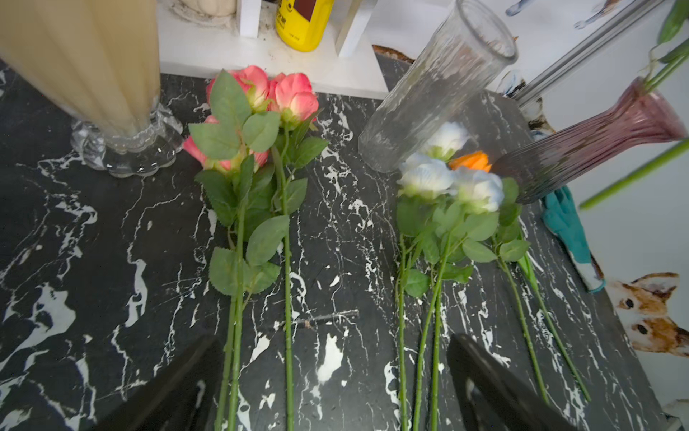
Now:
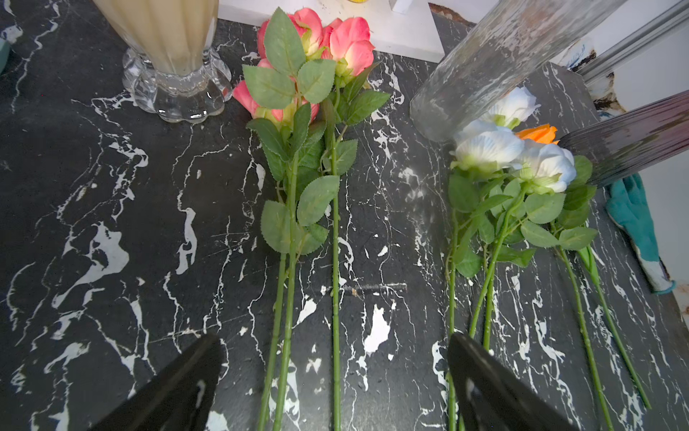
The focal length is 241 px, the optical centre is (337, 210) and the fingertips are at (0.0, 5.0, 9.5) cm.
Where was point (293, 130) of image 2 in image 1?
[240, 178]
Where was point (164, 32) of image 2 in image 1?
[105, 105]
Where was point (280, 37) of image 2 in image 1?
[225, 95]
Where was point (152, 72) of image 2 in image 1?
[99, 134]
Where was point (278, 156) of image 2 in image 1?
[225, 204]
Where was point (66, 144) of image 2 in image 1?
[9, 209]
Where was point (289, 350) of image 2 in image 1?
[237, 391]
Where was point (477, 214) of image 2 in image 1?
[422, 237]
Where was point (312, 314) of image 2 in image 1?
[265, 350]
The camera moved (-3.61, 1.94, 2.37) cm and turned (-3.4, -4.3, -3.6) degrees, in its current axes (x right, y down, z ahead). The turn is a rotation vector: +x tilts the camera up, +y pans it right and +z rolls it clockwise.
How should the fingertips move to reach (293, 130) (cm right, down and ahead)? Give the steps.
Match in image 1: (240, 178)
Lens distortion: small
Without the rotation = (240, 178) rotated by (3.4, 4.3, 3.6) degrees = (262, 159)
Parallax in x = 262 − 293 = -31 px
Pixels from centre = 262 − 337 = -75 px
Depth = (focal length × move right − pixels from centre × move ahead) ÷ parallax = (241 × (-3.61) − (-75) × 2.37) ÷ (-31) = (-870.01 − (-177.75)) ÷ (-31) = -692.26 ÷ (-31) = 22.3 cm
Right of the camera ≈ -4.0 cm
Down from the camera ≈ -6.9 cm
From the fingertips = (right, down, depth) − fingertips = (-4.0, -6.9, 22.3) − (0.0, 5.0, 9.5) = (-4.0, -11.9, 12.8) cm
If I closed now, would that point be between the fingertips? no
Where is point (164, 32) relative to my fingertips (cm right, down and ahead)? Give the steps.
Match in image 1: (105, 105)
Lens distortion: small, but non-square pixels can throw off triangulation
Depth by eye ≈ 16.1 cm
Right of the camera ≈ -11.5 cm
Down from the camera ≈ -11.1 cm
From the fingertips = (right, down, depth) − fingertips = (-11.5, -11.1, 16.1) − (0.0, 5.0, 9.5) = (-11.5, -16.1, 6.6) cm
If I closed now, would that point be between the fingertips? no
